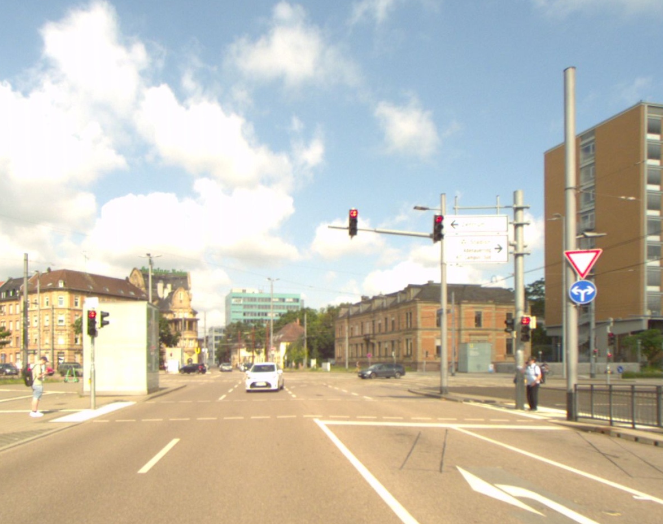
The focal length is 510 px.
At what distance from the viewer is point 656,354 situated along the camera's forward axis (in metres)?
80.3

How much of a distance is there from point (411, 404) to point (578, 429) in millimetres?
6679

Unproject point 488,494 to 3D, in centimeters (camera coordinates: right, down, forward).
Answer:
(193, 290, 631)

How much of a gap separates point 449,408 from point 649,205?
7521 centimetres

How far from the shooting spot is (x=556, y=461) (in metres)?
8.78

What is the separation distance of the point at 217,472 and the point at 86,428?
22.2ft

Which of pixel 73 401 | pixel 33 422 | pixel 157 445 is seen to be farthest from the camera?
pixel 73 401

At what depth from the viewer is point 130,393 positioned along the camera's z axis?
20817 millimetres

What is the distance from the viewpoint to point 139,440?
9.93 metres

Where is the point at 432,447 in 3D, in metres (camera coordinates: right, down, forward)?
(1.86, 3.51, 9.59)

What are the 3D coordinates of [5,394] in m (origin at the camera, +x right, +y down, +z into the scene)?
(-15.60, 6.15, 21.94)

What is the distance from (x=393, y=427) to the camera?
12149 mm

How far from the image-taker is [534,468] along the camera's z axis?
26.7ft

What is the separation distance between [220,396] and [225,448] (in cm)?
1406

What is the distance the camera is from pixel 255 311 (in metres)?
39.8

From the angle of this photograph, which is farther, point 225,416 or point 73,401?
point 73,401

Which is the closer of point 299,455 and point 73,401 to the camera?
point 299,455

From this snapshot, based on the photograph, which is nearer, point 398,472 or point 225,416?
point 398,472

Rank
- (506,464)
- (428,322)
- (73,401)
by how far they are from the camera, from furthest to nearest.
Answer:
(428,322) > (73,401) > (506,464)

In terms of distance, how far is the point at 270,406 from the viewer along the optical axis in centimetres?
1701

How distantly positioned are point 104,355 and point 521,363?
58371 millimetres

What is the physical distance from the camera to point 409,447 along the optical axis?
9.36m

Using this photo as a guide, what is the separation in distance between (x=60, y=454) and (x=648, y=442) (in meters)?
11.5
